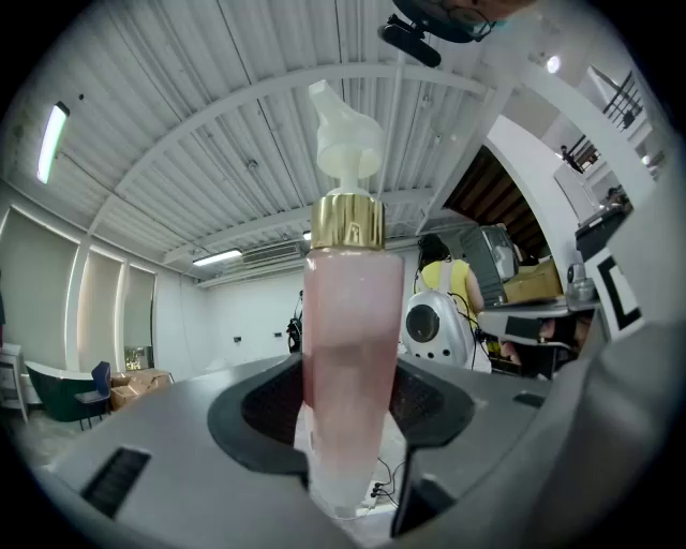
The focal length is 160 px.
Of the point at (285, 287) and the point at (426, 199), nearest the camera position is the point at (426, 199).
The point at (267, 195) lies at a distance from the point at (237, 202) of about 47 cm.
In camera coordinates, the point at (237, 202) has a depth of 201 cm.
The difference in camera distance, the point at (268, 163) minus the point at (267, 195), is -46 cm.
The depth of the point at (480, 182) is 202 cm.
